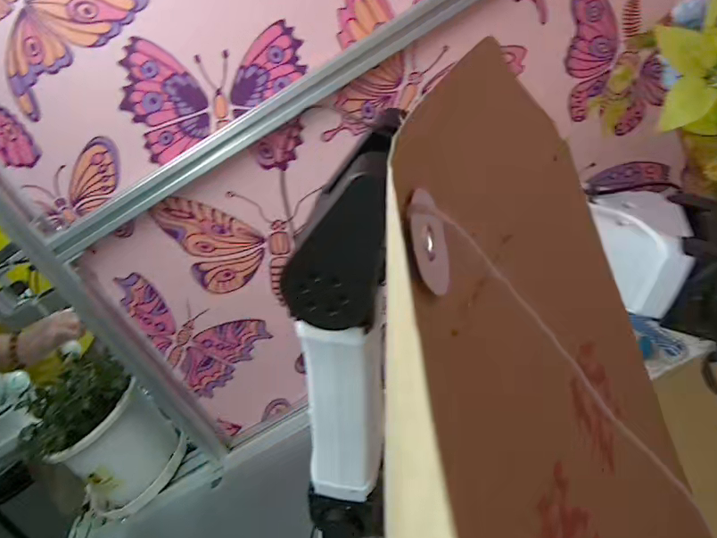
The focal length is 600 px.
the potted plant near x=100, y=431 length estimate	9 inches.
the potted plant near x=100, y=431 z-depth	34 inches.
